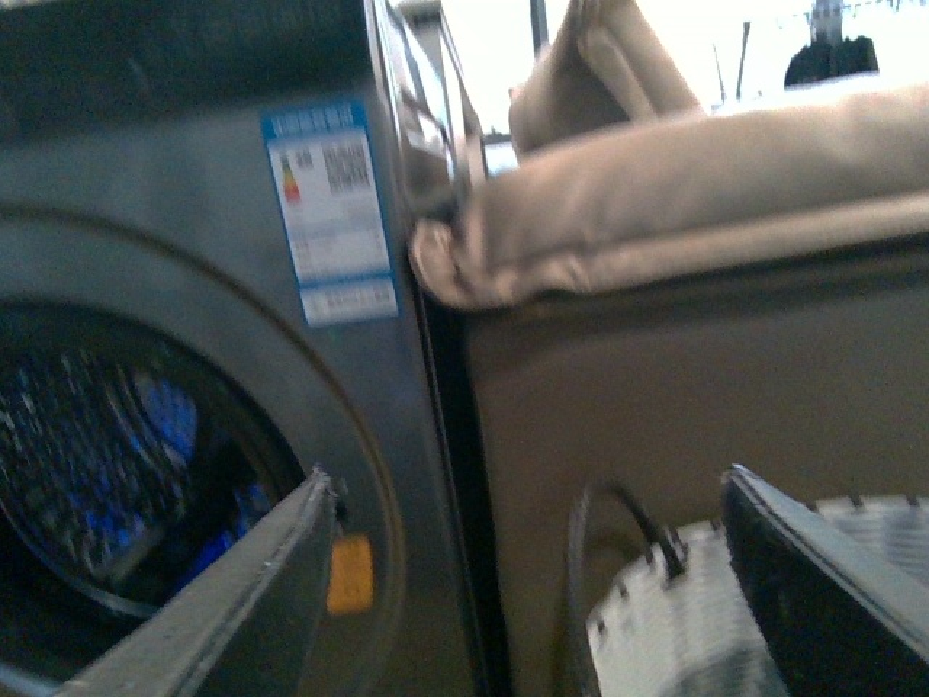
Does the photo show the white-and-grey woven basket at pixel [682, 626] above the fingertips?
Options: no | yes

no

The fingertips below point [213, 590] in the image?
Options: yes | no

no

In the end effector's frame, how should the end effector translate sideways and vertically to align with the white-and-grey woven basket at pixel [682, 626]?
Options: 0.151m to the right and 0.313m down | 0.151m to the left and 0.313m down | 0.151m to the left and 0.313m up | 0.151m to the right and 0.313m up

0.151m to the right and 0.313m down

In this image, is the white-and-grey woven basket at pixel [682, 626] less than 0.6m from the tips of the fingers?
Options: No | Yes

Yes

